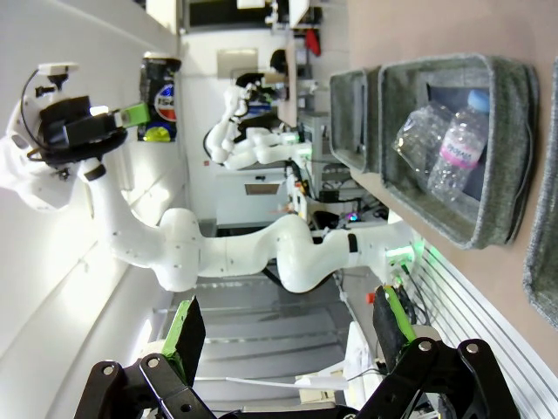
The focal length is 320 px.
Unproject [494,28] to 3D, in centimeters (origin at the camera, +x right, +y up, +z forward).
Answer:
(27.8, 24.3, 28.3)

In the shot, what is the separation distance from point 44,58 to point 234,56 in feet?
13.515

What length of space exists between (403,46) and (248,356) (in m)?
3.695

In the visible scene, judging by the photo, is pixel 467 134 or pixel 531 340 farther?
pixel 467 134

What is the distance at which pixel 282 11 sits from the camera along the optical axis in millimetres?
4207

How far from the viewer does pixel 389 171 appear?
0.550m

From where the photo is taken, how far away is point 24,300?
149.4 cm

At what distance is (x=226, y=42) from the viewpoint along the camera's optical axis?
5.185 m

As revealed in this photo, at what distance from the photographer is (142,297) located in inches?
131.70

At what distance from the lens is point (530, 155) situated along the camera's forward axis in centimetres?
26.1

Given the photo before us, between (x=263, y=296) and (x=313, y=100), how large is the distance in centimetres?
274.4

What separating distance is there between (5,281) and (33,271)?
0.903 feet

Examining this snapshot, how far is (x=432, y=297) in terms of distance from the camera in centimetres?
75.4

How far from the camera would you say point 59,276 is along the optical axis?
190.4 centimetres

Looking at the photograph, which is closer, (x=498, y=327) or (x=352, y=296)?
(x=498, y=327)

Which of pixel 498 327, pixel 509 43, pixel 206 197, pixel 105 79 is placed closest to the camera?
pixel 509 43

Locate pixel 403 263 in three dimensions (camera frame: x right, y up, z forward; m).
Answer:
(0.359, -0.128, 0.855)

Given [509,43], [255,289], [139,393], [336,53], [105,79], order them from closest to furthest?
1. [139,393]
2. [509,43]
3. [105,79]
4. [336,53]
5. [255,289]

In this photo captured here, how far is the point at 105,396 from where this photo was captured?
0.076m

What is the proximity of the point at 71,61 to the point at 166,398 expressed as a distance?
2.988 m

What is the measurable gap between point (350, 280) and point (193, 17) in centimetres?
528.4

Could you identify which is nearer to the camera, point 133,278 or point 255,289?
point 133,278

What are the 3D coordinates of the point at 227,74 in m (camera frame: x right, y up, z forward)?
(-0.927, 2.644, 5.429)
